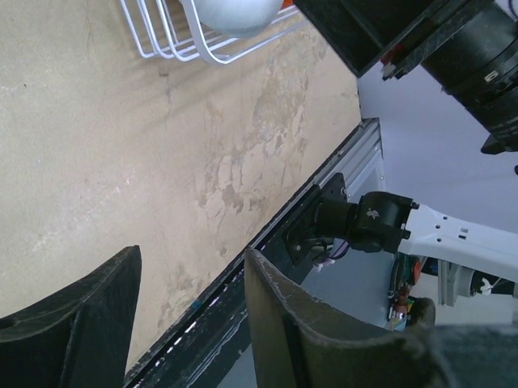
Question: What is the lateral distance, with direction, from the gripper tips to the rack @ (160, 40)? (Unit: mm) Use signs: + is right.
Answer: -43

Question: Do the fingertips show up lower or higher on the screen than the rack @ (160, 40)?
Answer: lower

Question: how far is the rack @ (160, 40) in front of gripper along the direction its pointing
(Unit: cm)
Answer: 27.5

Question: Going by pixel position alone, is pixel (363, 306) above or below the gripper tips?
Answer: below

